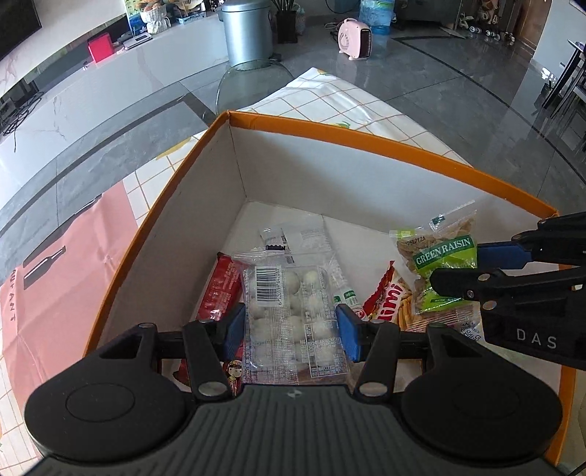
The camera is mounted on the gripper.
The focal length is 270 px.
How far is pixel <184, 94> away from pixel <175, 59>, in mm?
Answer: 233
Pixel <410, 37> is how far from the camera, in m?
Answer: 1.575
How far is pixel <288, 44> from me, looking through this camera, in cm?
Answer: 137.1
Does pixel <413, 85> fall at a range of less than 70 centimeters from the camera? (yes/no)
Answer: No
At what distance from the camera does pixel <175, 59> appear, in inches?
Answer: 42.1
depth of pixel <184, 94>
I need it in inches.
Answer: 43.7
